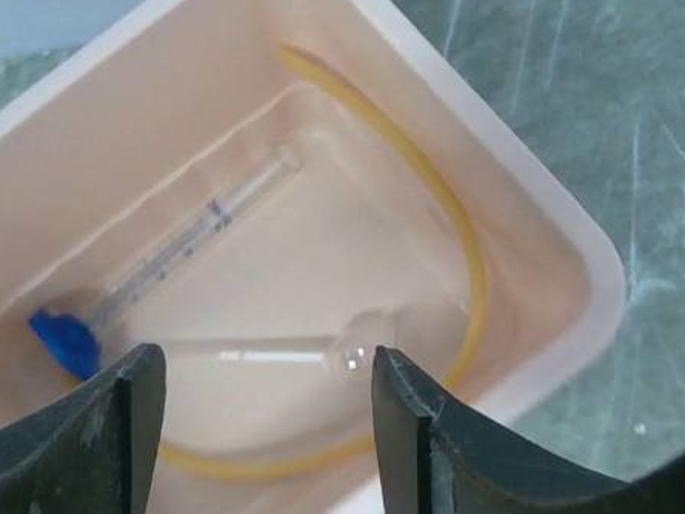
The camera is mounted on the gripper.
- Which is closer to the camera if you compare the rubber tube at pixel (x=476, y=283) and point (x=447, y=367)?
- the rubber tube at pixel (x=476, y=283)
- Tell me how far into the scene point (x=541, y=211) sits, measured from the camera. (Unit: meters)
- 0.235m
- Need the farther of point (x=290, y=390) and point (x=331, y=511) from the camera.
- point (x=290, y=390)
